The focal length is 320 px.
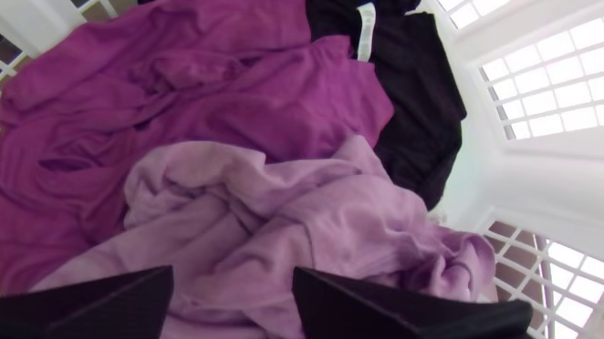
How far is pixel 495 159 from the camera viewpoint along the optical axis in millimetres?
287

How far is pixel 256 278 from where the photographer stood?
12.2 centimetres

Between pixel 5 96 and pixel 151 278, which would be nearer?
pixel 151 278

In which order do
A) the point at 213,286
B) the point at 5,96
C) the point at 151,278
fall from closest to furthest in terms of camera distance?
the point at 151,278 < the point at 213,286 < the point at 5,96

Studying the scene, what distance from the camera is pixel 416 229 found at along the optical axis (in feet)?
0.658

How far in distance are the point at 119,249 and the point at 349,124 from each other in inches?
6.60

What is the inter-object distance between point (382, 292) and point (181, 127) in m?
0.152

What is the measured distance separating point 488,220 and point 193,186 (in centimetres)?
27.3

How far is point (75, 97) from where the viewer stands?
172 mm

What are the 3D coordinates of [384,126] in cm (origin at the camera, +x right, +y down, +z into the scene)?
(6.9, -3.6, 25.4)

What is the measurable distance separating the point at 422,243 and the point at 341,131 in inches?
3.58

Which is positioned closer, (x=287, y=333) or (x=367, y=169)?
(x=287, y=333)

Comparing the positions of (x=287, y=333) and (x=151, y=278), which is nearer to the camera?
(x=151, y=278)

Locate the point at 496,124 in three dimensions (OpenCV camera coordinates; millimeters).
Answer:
(203, -49, 277)

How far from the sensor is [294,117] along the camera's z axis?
0.596 feet

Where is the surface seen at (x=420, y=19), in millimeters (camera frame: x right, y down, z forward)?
(122, -145, 268)

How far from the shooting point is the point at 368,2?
22.7cm

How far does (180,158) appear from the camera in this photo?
0.504ft

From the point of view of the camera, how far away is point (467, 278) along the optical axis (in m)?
0.166

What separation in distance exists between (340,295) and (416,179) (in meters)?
0.205

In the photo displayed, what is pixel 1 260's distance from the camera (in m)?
0.145

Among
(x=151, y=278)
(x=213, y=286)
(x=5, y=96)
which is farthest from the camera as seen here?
(x=5, y=96)

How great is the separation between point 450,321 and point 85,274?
0.184m
